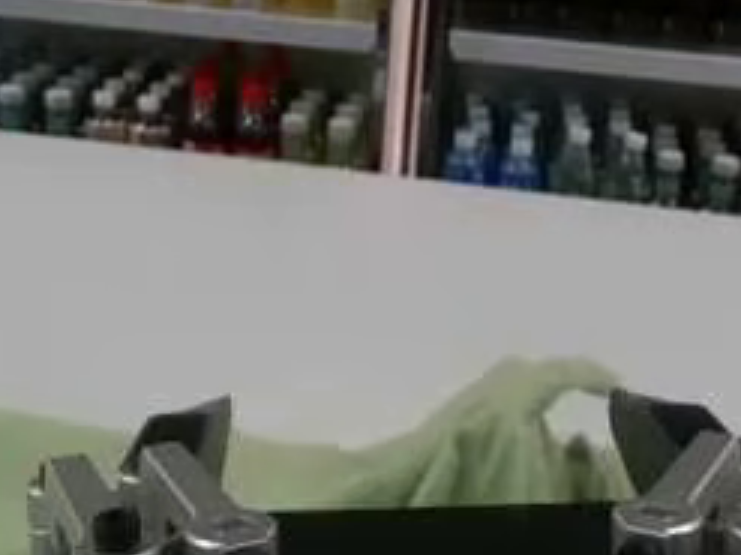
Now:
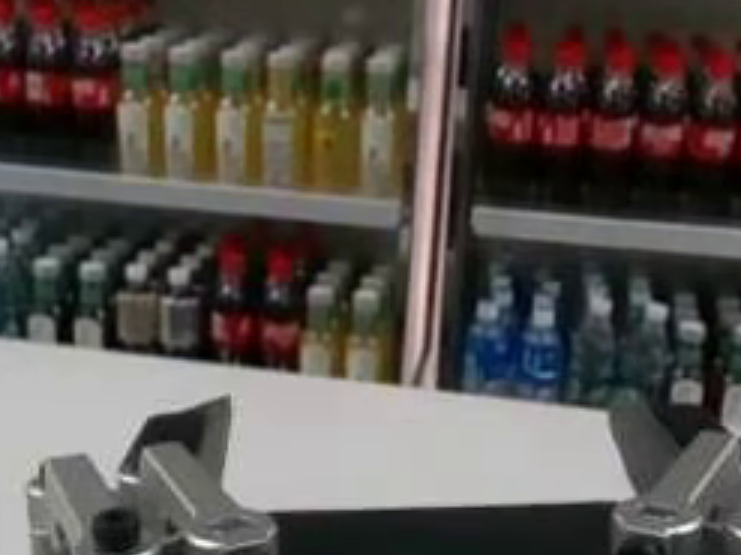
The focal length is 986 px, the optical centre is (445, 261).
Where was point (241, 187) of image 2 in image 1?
[210, 8]
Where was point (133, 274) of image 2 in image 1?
[101, 101]
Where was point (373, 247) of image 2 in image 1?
[348, 76]
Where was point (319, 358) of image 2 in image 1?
hidden
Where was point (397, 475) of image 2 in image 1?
[376, 247]
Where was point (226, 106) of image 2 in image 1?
out of view
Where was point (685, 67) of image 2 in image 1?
out of view
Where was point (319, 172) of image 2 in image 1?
out of view
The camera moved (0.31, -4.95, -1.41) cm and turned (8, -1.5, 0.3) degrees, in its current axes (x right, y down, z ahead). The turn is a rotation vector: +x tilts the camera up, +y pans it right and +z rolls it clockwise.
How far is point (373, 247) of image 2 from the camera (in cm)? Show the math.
In image 1: (348, 76)
Lens distortion: small
Without the rotation = (348, 76) rotated by (-8, 1.5, -0.3) degrees = (375, 216)
Parallax in y = 216 − 247 = -31 px
Pixels from centre = 216 − 261 = -45 px
Depth = (focal length × move down − pixels from centre × move ahead) ÷ parallax = (986 × (-4.95) − (-45) × (-1.41)) ÷ (-31) = (-4880.7 − 63.45) ÷ (-31) = -4944.15 ÷ (-31) = 159.5 cm
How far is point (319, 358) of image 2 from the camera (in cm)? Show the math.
In image 1: hidden, so can't triangulate
Depth by eye ≈ 148.1 cm
